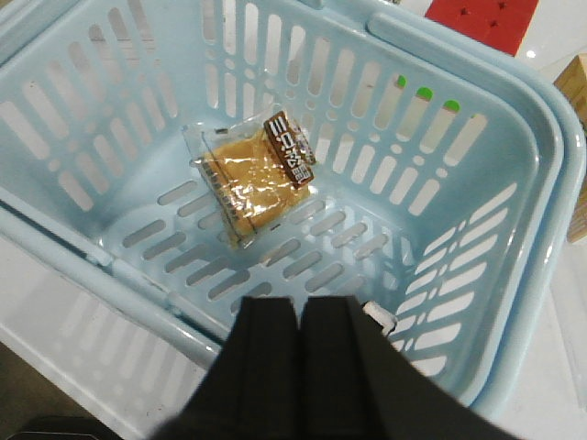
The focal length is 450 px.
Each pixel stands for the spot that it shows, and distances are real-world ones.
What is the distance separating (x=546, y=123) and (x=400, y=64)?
0.092m

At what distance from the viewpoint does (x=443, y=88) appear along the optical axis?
0.937 feet

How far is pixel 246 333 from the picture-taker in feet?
0.310

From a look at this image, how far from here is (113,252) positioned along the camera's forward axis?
1.265 feet

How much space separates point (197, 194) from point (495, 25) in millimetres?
315

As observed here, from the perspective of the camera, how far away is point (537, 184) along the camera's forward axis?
24.2 cm

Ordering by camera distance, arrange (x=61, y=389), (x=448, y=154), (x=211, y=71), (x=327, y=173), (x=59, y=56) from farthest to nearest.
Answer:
1. (x=327, y=173)
2. (x=211, y=71)
3. (x=61, y=389)
4. (x=448, y=154)
5. (x=59, y=56)

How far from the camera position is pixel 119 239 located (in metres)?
0.390

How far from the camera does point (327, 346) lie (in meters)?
0.091

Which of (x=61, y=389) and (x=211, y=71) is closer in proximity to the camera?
(x=61, y=389)

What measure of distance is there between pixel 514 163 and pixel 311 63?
15.1cm

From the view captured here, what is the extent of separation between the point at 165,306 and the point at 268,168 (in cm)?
18.3

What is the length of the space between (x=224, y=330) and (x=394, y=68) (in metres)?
0.197

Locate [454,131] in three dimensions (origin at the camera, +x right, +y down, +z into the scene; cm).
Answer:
(11.1, -5.3, 30.7)

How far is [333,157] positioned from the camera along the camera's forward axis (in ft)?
1.302

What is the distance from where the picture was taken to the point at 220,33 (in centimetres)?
35.0

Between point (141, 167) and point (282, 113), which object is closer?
point (282, 113)

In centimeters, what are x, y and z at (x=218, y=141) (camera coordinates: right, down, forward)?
(-5.7, -5.4, 36.0)

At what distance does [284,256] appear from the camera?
39.6cm

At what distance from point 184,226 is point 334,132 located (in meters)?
0.155

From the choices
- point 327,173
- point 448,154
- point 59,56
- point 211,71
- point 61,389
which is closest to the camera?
point 59,56

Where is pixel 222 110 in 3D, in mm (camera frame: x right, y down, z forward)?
(-64, -93, 426)

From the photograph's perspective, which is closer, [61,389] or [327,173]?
[61,389]
